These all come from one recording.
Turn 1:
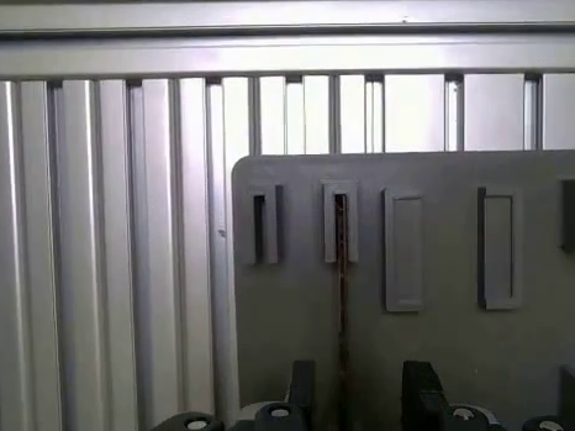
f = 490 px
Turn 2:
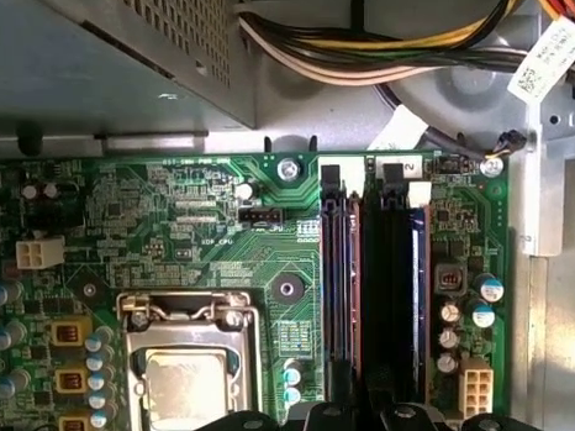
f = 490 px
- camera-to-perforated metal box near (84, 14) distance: 6.3 centimeters.
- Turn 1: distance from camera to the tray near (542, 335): 23.1 centimeters.
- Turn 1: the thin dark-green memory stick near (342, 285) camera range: 23.2 centimeters.
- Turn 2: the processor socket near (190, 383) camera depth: 18.2 centimeters.
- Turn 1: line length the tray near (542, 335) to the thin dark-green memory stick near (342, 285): 10.3 centimeters.
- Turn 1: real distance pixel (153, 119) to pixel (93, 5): 6.2 centimeters.
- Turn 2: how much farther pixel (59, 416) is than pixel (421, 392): 3.5 centimeters.
